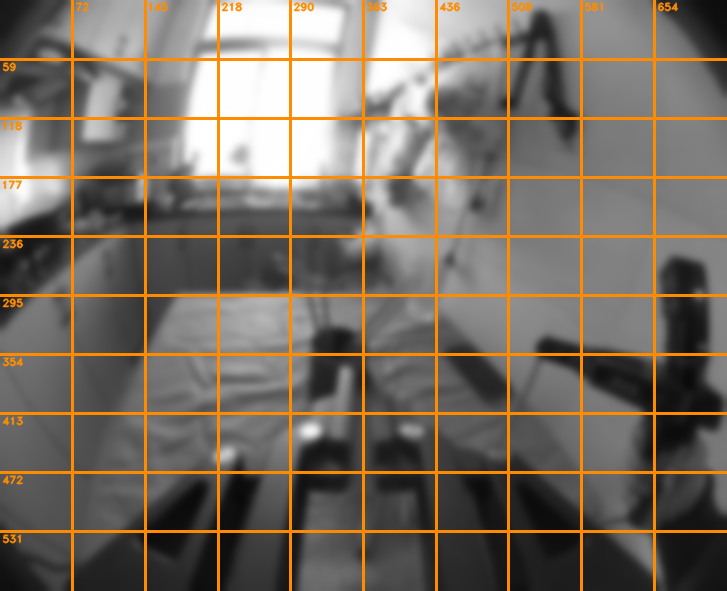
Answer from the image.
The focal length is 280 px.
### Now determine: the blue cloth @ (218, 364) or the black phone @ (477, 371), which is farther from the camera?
black phone

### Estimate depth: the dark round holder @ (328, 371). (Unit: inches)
14.6

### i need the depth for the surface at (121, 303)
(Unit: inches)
42.7

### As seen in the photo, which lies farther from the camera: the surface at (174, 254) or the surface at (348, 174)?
surface at (348, 174)

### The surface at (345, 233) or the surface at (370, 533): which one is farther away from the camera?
surface at (345, 233)

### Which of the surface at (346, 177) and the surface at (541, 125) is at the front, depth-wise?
surface at (541, 125)

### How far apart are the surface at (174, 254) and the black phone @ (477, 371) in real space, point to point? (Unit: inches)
62.9

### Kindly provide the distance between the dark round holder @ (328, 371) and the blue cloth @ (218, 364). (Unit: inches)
8.6

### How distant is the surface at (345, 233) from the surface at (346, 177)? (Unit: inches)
20.5

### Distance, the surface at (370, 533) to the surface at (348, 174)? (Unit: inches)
77.3

